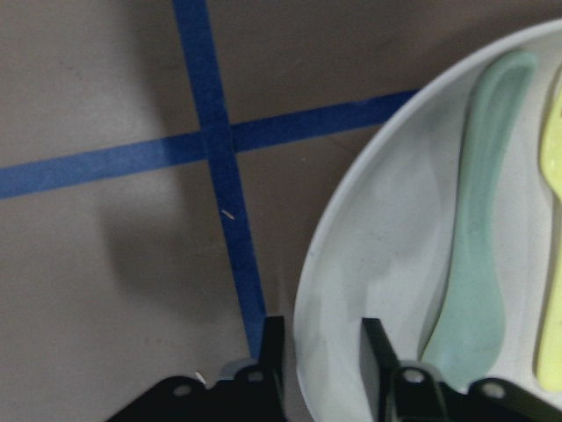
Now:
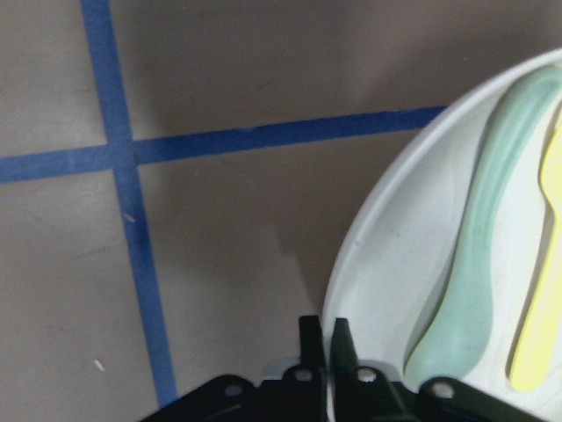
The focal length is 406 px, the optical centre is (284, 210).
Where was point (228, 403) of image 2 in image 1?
on the gripper
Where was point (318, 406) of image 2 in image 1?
on the gripper
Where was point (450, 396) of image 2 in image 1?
on the gripper
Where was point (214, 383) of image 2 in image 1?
on the gripper
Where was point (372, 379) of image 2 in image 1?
on the gripper
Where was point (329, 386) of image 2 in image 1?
on the gripper
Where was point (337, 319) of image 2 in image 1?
on the gripper
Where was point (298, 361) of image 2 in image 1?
on the gripper
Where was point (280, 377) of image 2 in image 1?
on the gripper
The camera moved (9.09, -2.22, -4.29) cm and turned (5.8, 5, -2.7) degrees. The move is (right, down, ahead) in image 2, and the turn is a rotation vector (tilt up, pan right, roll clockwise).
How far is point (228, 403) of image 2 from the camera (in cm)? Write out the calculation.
In image 1: it moves with the camera, so can't triangulate
Estimated depth ≈ 10.1 cm
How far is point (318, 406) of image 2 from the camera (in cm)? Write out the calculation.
In image 1: it moves with the camera, so can't triangulate
Estimated depth ≈ 9.8 cm
